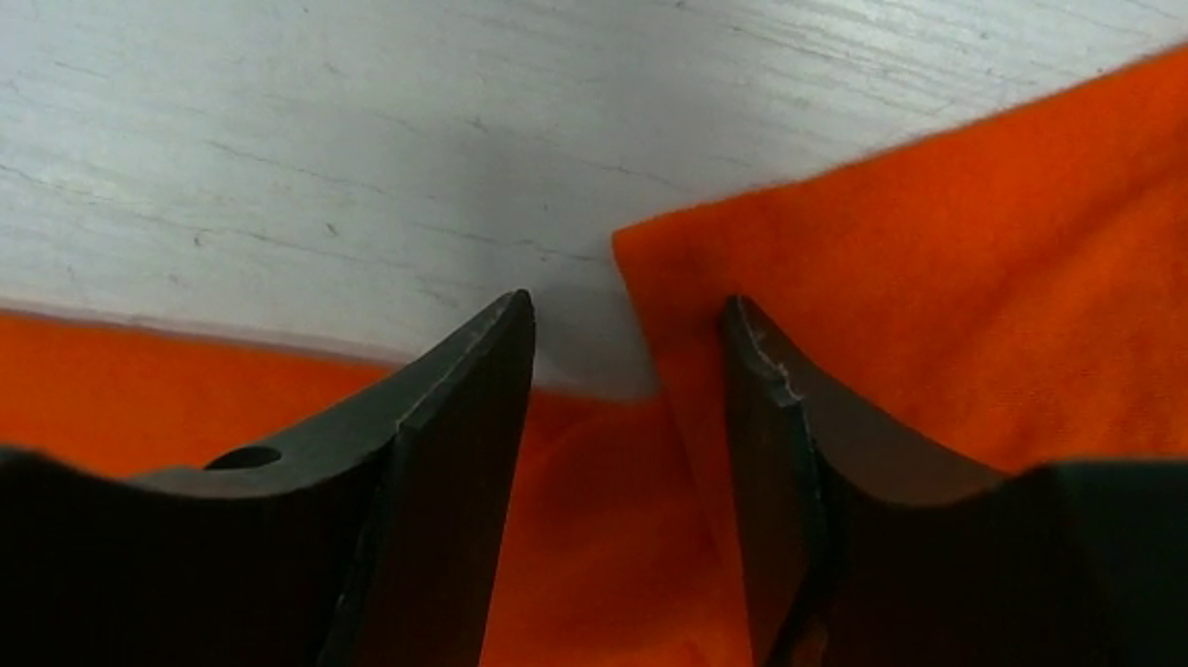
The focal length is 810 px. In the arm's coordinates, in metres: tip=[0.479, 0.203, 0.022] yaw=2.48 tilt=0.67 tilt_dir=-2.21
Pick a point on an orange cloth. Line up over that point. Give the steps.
Orange cloth: pixel (1079, 273)
Where the gripper would land: (625, 313)
Error right in the image: about 0.081 m
Error up in the image: about 0.010 m
Image right, in the arm's axes = (cos(yaw), sin(yaw)) = (cos(2.48), sin(2.48)) = (-0.789, 0.614)
Image up, in the arm's axes = (-sin(yaw), cos(yaw)) = (-0.614, -0.789)
Move = error right * image right + error up * image up = 0.081 * (-0.789, 0.614) + 0.010 * (-0.614, -0.789) = (-0.070, 0.042) m
Goal = tip + move = (0.479, 0.203) + (-0.070, 0.042) = (0.409, 0.245) m
Distance to move = sqrt((-0.070)^2 + 0.042^2) = 0.082 m
Lined up already (within 0.02 m)? 0.082 >= 0.02, so no
